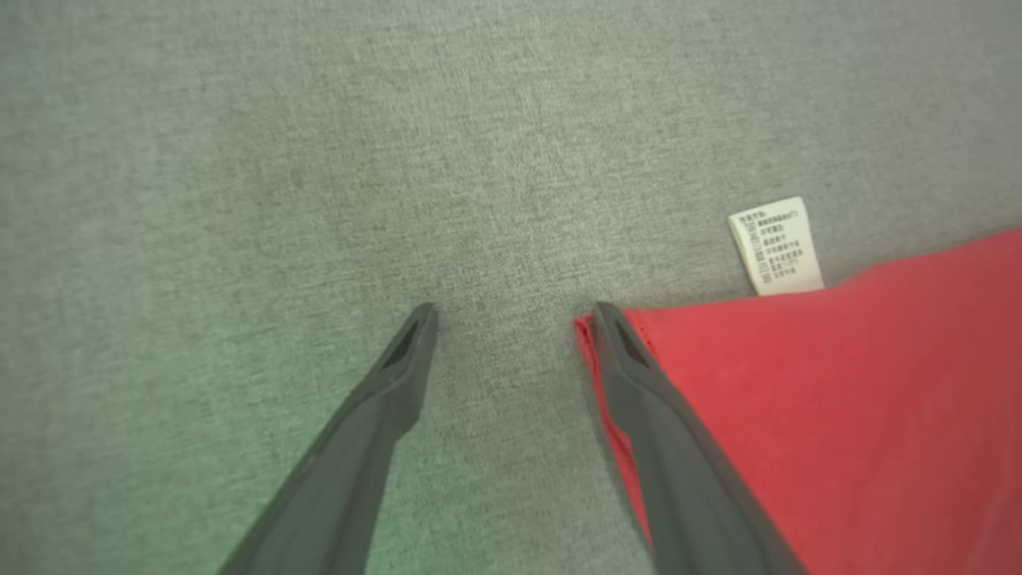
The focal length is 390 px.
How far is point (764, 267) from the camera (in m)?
0.120
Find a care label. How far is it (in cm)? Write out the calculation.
Pixel: (777, 245)
Opposite edges: (764, 204), (785, 292)
Size in pixels = √((785 − 764)² + (292 − 204)²) = 90 px
Physical size ≈ 2.9 cm
Depth = focal length × physical size / size in pixels = 390 × 2.9 / 90 = 12.6 cm
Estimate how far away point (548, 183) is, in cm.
10.8
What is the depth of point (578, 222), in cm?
10.9
